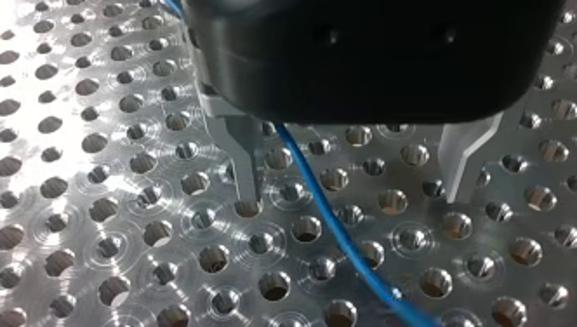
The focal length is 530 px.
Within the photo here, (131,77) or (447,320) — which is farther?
(131,77)

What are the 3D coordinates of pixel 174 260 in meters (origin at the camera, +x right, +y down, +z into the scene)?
(-0.033, 0.028, 0.156)

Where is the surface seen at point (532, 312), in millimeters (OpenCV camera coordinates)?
(66, 40, 139)

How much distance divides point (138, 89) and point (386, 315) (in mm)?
121

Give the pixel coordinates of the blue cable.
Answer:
[332, 226]

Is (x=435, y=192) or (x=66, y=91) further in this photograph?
(x=66, y=91)

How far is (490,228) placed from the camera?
0.507 ft

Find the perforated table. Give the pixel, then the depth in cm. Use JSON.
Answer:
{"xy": [72, 200], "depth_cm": 17.1}

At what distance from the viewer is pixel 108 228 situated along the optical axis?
0.16 meters

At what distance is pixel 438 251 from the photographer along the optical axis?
0.497ft

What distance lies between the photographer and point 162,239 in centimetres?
16.7

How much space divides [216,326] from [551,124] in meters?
0.13

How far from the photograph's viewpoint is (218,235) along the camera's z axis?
160 millimetres

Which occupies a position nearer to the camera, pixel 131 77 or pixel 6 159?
pixel 6 159

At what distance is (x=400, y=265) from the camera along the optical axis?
15.0cm

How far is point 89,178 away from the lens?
0.18 metres

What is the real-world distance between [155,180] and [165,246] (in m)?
0.03

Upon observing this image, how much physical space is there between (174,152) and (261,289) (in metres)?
0.06

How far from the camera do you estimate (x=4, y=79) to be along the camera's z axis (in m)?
0.21
